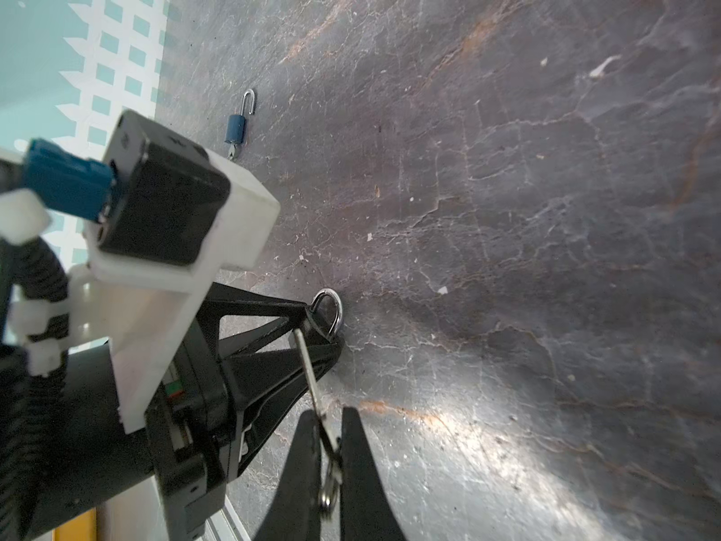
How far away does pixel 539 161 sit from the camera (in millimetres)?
124

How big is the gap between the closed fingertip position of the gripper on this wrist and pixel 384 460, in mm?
84

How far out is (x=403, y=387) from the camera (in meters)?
0.157

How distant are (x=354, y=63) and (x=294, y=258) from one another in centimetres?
13.1

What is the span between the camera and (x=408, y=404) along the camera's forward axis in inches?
6.10

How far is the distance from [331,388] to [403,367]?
57mm

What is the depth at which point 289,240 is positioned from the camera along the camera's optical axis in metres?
0.232

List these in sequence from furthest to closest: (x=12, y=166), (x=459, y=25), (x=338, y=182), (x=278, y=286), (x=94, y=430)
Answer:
(x=278, y=286), (x=338, y=182), (x=459, y=25), (x=94, y=430), (x=12, y=166)

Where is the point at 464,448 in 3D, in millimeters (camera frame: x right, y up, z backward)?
(43, -71, -137)

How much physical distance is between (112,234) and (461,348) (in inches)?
5.24

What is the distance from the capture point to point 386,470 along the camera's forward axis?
161 millimetres

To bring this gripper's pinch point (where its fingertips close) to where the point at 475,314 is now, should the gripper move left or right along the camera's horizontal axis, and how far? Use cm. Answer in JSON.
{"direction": "right", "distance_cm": 5.9}

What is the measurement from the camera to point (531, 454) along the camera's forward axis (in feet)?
0.397

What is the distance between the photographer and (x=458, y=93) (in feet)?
0.484

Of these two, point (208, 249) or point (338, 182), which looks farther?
point (338, 182)

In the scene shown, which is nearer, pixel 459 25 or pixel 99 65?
pixel 459 25

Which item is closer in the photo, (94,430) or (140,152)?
(140,152)

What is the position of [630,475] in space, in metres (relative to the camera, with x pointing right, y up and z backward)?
(0.082, -0.059, -0.104)

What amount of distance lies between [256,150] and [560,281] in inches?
10.17

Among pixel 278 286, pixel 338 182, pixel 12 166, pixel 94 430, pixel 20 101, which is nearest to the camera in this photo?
pixel 12 166

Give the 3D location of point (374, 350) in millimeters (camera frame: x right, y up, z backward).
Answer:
(7, -41, -170)

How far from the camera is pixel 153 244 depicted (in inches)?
2.95

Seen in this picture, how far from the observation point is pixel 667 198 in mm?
102

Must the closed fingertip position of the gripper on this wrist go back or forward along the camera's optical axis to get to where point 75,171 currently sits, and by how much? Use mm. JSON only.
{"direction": "back", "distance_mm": 31}

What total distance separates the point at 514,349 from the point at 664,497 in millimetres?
51

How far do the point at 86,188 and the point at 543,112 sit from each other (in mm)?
154

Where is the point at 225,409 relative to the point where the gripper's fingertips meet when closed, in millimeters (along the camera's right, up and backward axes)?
(-43, -4, -20)
